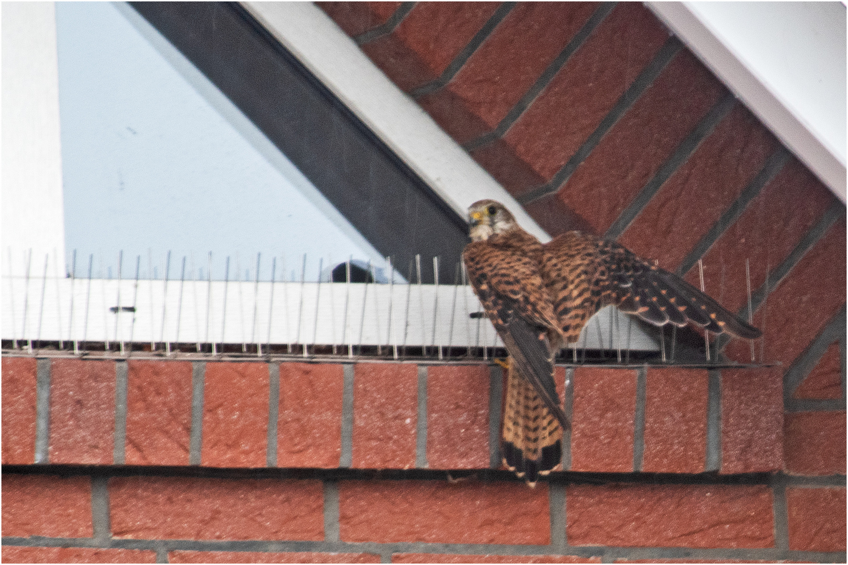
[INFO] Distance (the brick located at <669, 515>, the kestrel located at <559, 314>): 0.27 metres
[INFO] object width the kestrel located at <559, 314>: 0.34 metres
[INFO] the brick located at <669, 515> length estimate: 0.23 metres
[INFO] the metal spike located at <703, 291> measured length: 0.12 metres
